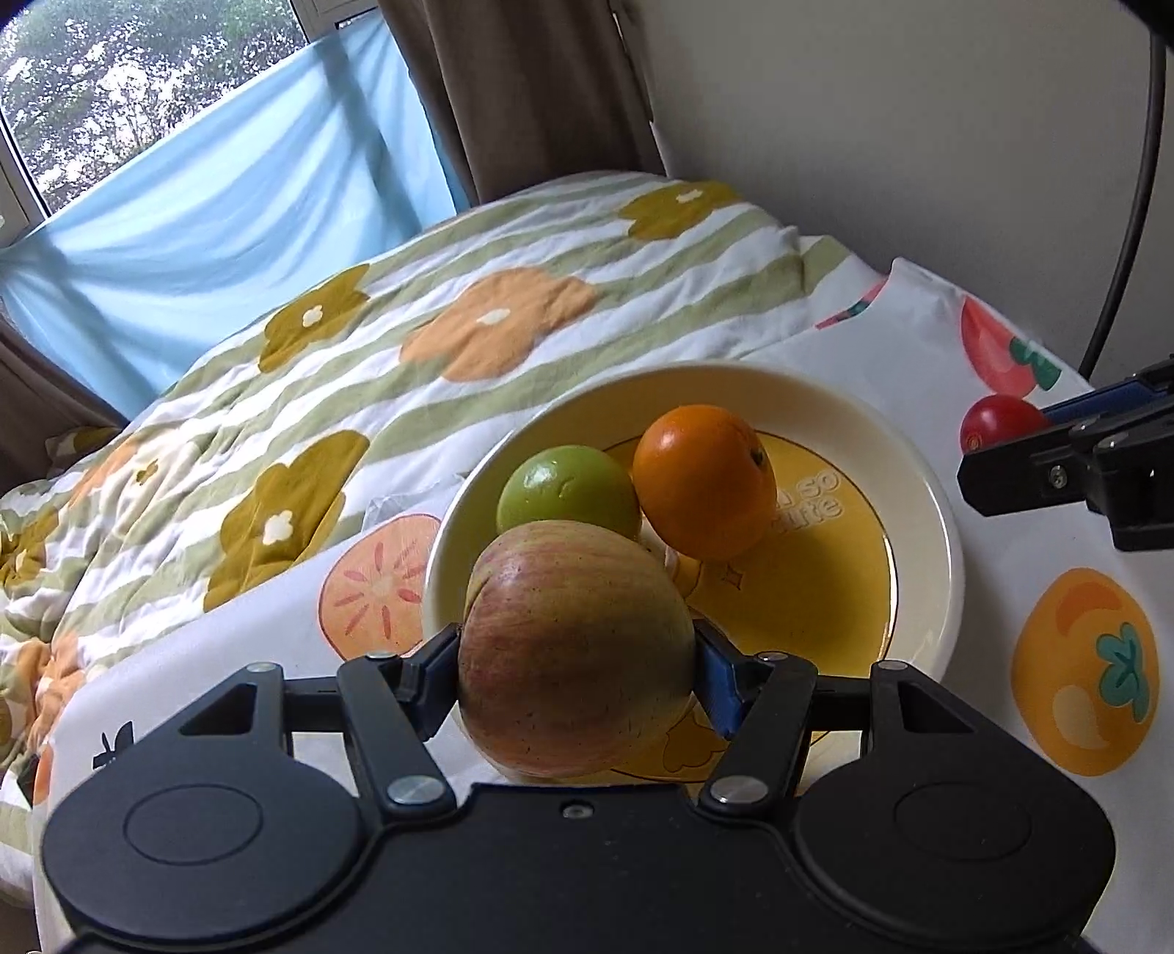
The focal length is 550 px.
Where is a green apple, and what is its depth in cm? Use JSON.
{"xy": [572, 481], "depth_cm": 19.5}
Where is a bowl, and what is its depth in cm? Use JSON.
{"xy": [853, 577], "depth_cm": 19.0}
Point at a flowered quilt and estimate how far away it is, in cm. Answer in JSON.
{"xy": [381, 382], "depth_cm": 71.9}
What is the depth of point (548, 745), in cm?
11.4
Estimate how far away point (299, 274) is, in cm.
124.1
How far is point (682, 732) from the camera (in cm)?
17.3
